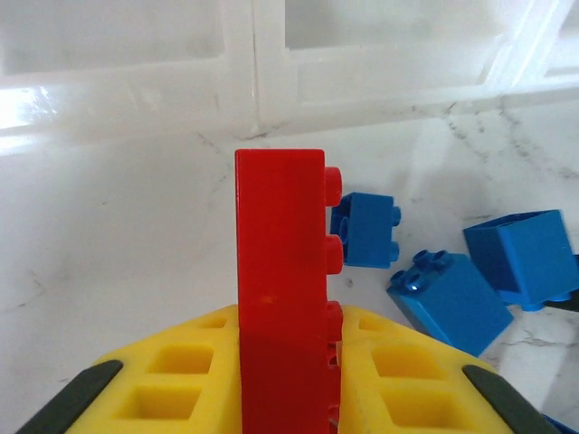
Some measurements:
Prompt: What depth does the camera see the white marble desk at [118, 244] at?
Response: 164mm.

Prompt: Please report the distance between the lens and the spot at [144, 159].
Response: 169mm.

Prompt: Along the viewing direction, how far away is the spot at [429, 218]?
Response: 190mm.

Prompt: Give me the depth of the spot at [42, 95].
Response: 125mm.

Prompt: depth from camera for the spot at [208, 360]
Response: 68mm.

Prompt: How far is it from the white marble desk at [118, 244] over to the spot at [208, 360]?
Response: 116mm.

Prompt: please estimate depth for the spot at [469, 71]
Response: 157mm.

